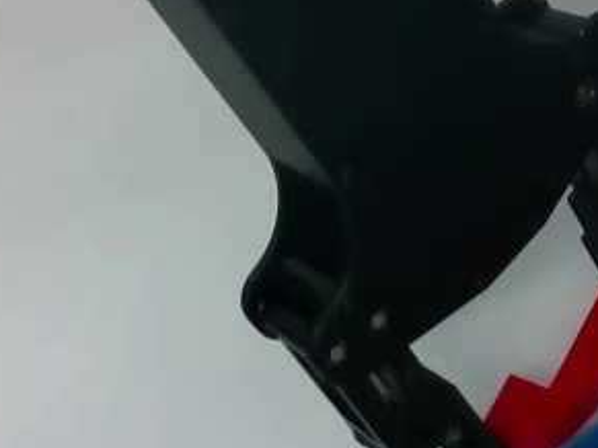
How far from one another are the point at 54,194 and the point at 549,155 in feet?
0.660

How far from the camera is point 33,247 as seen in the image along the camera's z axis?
369 millimetres

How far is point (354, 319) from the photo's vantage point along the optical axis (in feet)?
0.702

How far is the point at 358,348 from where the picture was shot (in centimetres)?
21.8

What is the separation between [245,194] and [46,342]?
0.228 ft

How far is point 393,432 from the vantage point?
9.35 inches

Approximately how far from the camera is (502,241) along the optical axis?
21.9 cm

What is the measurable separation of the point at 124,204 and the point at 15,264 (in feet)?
0.121

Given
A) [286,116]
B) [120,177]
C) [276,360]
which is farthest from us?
[120,177]

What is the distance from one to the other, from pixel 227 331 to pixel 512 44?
0.152 meters

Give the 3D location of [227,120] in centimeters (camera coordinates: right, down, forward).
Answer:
(-2.1, -3.1, 37.0)

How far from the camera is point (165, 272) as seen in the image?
34.7 cm

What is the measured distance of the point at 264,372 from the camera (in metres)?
0.318

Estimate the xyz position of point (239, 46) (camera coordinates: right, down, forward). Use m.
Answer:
(-0.008, -0.025, 0.178)

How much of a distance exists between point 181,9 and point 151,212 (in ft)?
0.606

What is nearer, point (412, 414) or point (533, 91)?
point (533, 91)

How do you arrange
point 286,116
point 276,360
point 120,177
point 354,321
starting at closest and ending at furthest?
point 286,116
point 354,321
point 276,360
point 120,177

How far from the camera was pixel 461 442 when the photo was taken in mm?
250

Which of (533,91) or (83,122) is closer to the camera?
(533,91)

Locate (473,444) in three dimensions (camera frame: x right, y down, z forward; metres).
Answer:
(0.036, 0.045, 0.252)

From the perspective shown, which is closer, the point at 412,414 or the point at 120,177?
the point at 412,414

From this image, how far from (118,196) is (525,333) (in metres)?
0.133

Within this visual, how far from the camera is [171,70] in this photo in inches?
15.31
